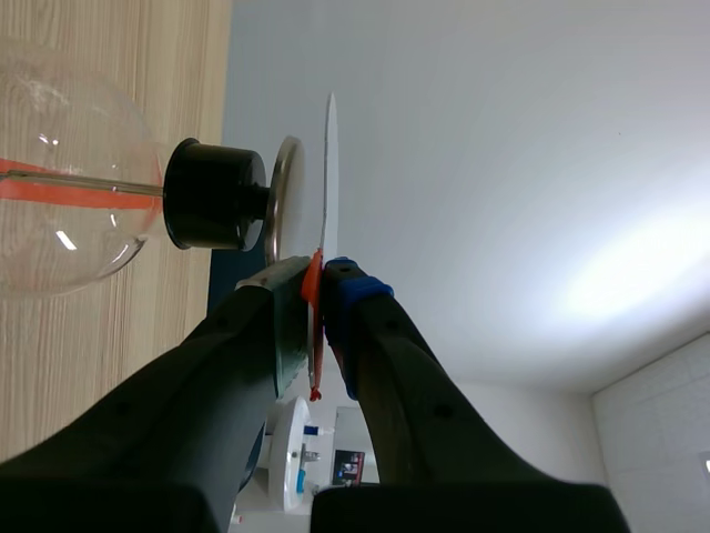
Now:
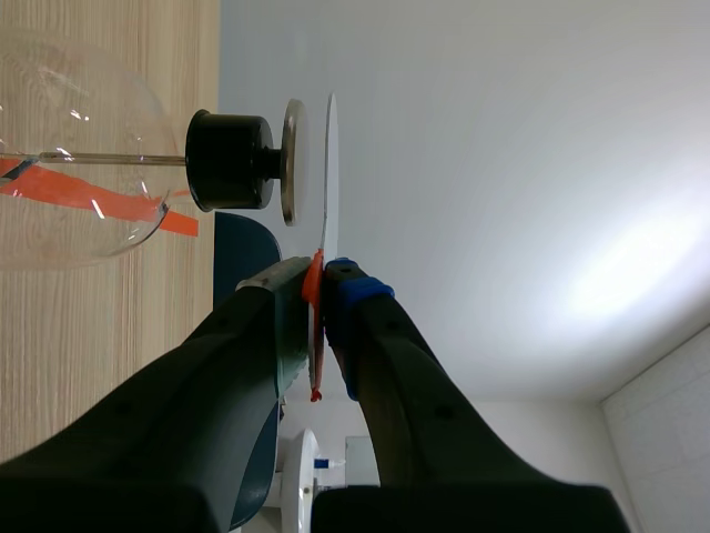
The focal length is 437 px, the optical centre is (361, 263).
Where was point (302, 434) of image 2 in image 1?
[294, 401]
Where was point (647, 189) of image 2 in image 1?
[665, 191]
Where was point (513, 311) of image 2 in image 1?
[514, 301]
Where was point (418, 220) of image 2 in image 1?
[427, 203]
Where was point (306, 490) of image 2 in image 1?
[294, 454]
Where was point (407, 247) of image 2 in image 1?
[414, 228]
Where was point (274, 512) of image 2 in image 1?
[262, 473]
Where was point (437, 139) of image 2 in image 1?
[454, 122]
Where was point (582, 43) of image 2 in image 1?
[618, 34]
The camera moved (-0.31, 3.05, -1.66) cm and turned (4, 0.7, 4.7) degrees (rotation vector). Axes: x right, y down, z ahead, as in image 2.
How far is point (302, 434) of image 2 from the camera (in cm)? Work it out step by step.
Same point in image 1: (294, 401)
Lens distortion: small
Corrected for the turn = (294, 401) rotated by (-4, -0.7, -4.7) degrees = (300, 441)
Disparity in y = 441 - 434 = 7 px, too small to triangulate
Estimated depth ~ 220.3 cm
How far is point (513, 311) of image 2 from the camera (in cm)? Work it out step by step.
Same point in image 1: (514, 301)
Lens distortion: small
Corrected for the turn = (514, 301) rotated by (-4, -0.7, -4.7) degrees = (513, 319)
Disparity in y = 319 - 311 = 8 px, too small to triangulate
Estimated depth ~ 188.3 cm
